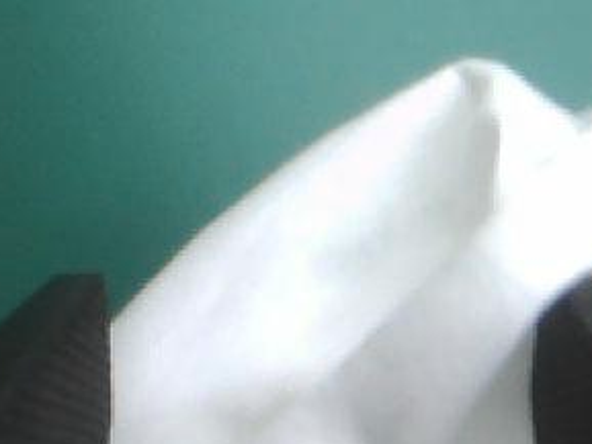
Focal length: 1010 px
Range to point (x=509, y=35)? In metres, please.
0.186 metres
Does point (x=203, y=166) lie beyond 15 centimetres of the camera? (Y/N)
Y
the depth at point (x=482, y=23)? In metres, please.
0.187 metres
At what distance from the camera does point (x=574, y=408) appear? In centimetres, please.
10.7 centimetres
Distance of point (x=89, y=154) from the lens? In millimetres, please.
186 millimetres
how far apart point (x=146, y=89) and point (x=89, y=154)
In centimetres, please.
1.6 centimetres
